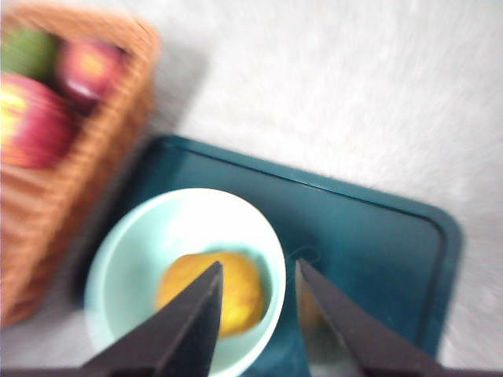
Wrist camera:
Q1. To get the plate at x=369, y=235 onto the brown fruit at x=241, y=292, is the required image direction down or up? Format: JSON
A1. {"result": "down"}

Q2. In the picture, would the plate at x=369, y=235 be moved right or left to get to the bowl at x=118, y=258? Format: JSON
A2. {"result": "left"}

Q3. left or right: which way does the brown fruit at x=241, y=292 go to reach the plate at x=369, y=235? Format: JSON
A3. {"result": "right"}

